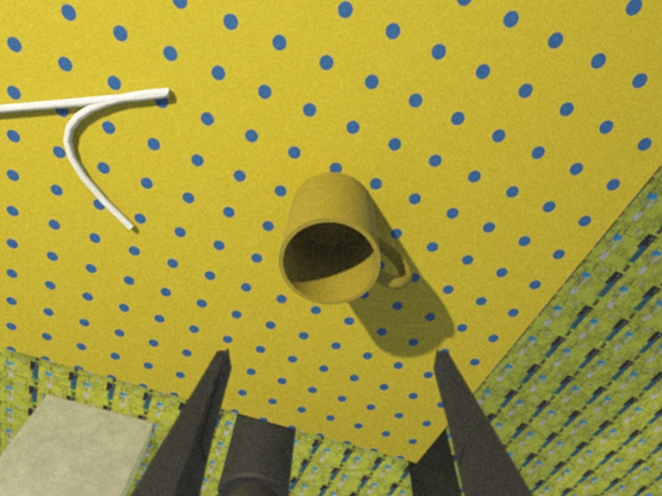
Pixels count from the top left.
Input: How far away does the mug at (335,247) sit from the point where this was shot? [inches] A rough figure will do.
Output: 14 inches.
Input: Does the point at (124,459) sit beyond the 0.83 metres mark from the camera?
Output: Yes.
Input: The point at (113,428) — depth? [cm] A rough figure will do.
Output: 183 centimetres.
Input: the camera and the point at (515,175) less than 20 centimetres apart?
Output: No.
